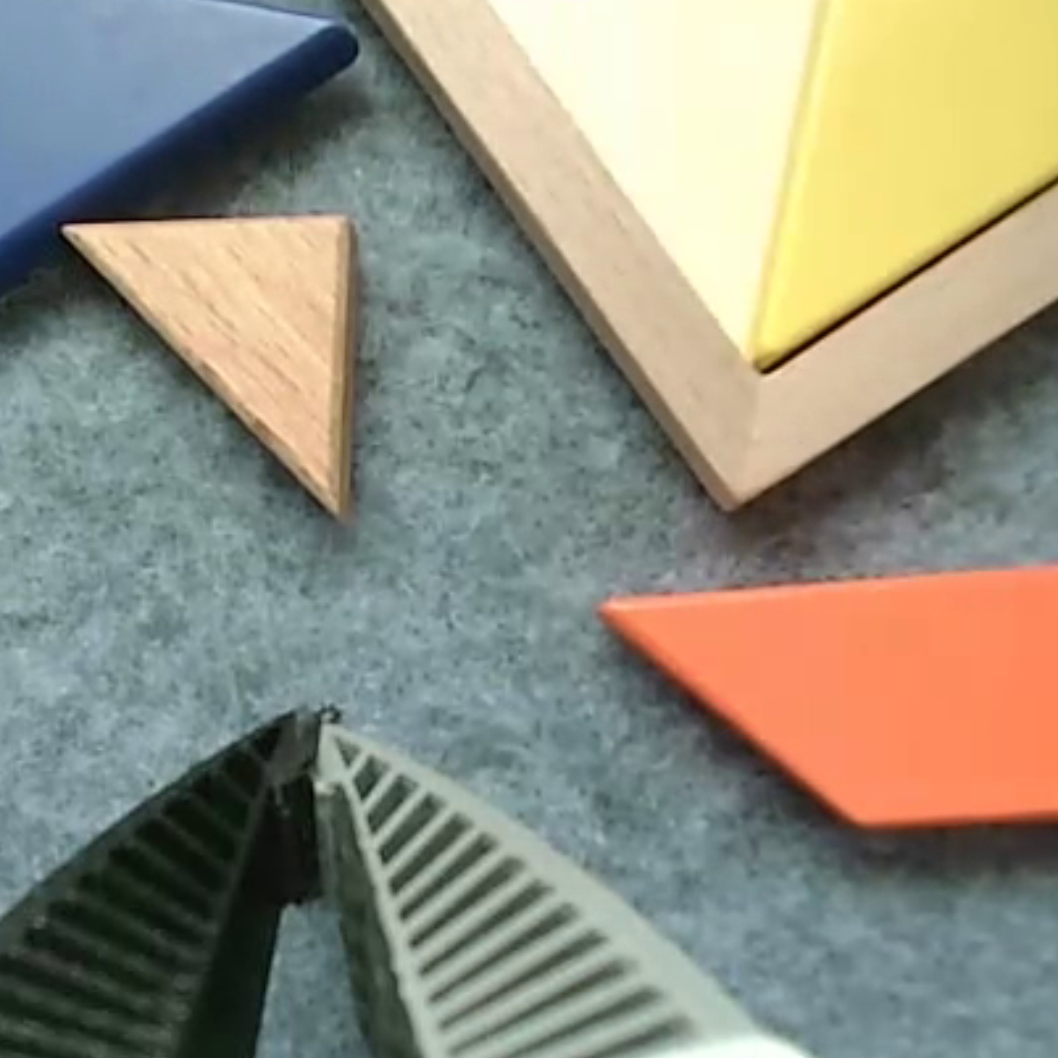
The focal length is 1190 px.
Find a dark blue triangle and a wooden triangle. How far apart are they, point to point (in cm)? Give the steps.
Dark blue triangle: pixel (80, 85), depth ≈ 13.7 cm
Wooden triangle: pixel (251, 296), depth ≈ 13.3 cm
Offset in the image plane ≈ 3.2 cm
Depth offset = 13.7 - 13.3 = 0.4 cm
Distance = sqrt(offset in the image plane^2 + depth offset^2) = sqrt(3.2^2 + 0.4^2) = 3.2 cm
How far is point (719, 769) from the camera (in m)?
0.13
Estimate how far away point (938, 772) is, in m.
0.12
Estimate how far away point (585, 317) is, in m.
0.14
